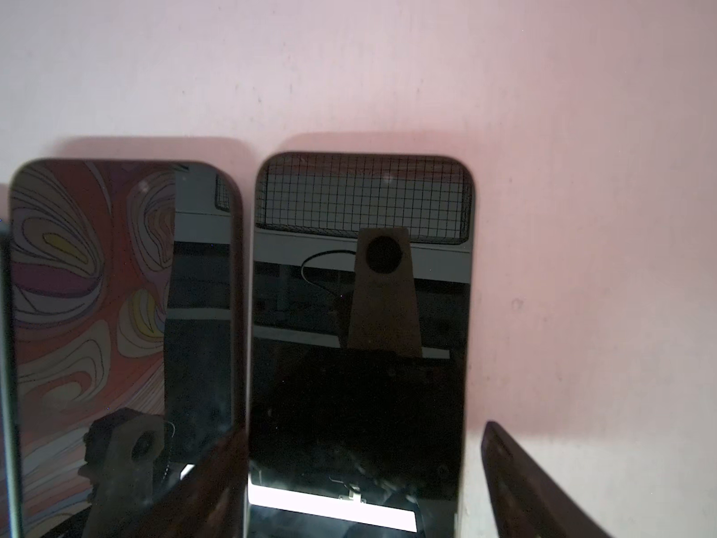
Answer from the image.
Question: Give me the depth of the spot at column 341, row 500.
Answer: 3.9 inches

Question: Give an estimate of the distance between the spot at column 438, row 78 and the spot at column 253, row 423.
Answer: 4.8 inches

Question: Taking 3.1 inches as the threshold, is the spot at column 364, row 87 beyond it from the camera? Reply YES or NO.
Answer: YES

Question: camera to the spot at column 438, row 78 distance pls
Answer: 3.9 inches

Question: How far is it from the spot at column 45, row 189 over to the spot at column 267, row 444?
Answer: 4.0 inches

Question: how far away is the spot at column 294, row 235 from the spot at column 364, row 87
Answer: 2.0 inches

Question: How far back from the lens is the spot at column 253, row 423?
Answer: 4.0 inches

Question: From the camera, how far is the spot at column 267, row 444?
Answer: 4.0 inches

